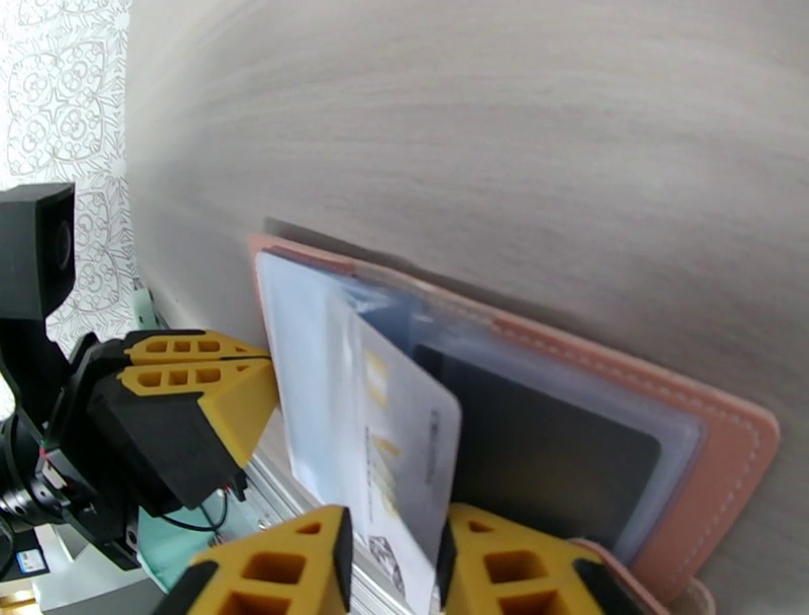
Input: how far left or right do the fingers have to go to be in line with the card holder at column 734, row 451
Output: Right: 5.1 cm.
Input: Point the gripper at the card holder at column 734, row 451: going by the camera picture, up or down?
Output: Up.
